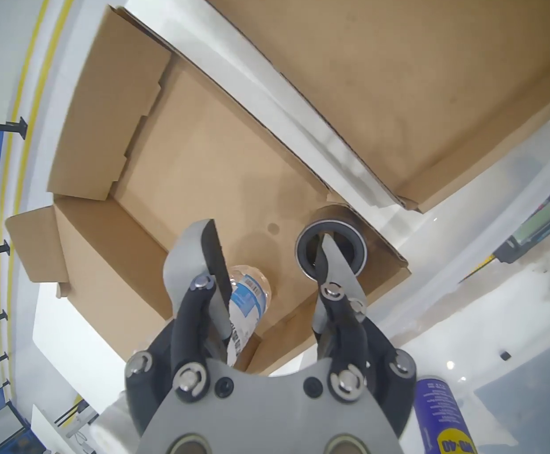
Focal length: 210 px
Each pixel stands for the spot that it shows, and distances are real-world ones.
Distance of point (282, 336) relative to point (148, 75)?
307 millimeters
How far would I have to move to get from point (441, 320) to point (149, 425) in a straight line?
262 millimeters
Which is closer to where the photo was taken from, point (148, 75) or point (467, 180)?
point (467, 180)
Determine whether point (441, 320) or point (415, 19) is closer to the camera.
point (415, 19)
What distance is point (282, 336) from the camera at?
221 millimeters
